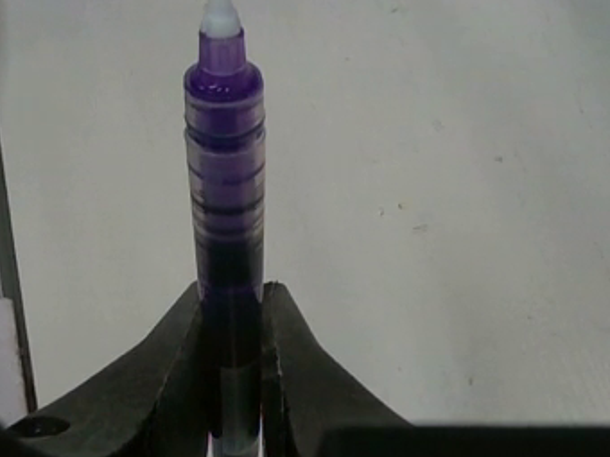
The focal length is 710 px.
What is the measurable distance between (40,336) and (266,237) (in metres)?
0.129

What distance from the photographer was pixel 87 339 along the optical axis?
0.344 m

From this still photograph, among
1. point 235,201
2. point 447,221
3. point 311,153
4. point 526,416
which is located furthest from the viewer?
point 311,153

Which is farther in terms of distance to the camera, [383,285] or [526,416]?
[383,285]

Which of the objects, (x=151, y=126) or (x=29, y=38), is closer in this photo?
(x=151, y=126)

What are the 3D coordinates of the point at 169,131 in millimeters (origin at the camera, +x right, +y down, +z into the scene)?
(-71, -50, 362)

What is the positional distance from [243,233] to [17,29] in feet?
1.237

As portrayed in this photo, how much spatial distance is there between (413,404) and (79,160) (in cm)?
21.5

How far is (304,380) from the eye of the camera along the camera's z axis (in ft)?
0.304

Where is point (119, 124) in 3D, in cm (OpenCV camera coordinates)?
(-10.0, -5.6, 37.3)

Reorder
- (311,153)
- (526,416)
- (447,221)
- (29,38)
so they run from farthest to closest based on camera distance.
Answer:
(29,38), (311,153), (447,221), (526,416)

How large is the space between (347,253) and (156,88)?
142 millimetres

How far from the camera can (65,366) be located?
0.343 meters

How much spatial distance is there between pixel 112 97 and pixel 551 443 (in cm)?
37.3

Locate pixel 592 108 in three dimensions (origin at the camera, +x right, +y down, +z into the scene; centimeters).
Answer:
(12.1, -5.1, 30.2)

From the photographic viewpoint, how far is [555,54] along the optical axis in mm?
312

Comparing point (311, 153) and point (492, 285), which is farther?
point (311, 153)

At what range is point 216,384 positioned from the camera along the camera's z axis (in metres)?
0.122

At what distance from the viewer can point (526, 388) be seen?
28.0cm

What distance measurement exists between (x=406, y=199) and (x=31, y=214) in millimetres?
202

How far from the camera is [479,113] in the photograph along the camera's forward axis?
0.316 meters

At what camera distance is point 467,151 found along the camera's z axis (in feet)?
1.026

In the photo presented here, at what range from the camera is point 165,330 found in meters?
0.113
